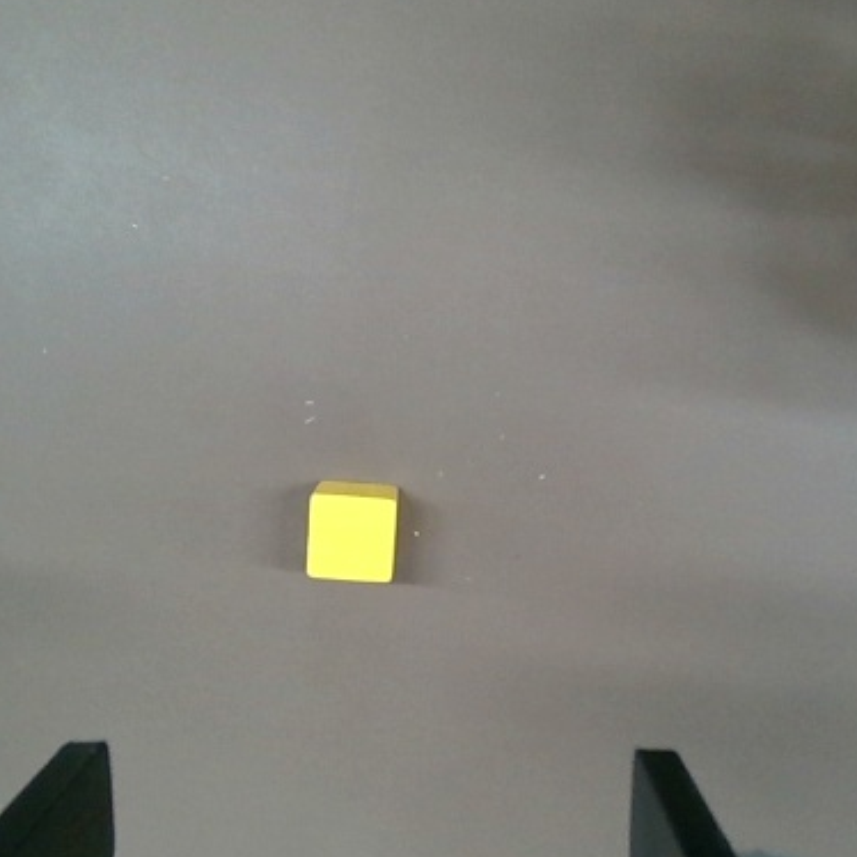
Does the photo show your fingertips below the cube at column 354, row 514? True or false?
true

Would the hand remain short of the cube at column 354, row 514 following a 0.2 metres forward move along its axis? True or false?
true

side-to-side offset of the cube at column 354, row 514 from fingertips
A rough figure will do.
3 centimetres to the left

